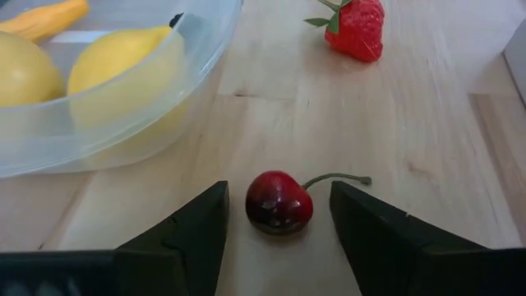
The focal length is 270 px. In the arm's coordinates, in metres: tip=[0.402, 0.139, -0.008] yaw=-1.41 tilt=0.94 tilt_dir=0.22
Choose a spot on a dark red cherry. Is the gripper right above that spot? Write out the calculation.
Dark red cherry: pixel (279, 201)
Going straight down, the gripper lands at: (288, 194)
Error right in the image: about -0.003 m
Error up in the image: about -0.009 m
Image right, in the arm's axes = (cos(yaw), sin(yaw)) = (cos(-1.41), sin(-1.41)) = (0.160, -0.987)
Image up, in the arm's axes = (-sin(yaw), cos(yaw)) = (0.987, 0.160)
Move = error right * image right + error up * image up = -0.003 * (0.160, -0.987) + (-0.009) * (0.987, 0.160) = (-0.009, 0.002) m
Goal = tip + move = (0.402, 0.139) + (-0.009, 0.002) = (0.393, 0.141) m
Distance to move = sqrt((-0.009)^2 + 0.002^2) = 0.009 m
Lined up (within 0.02 m)? 0.009 < 0.02, so yes
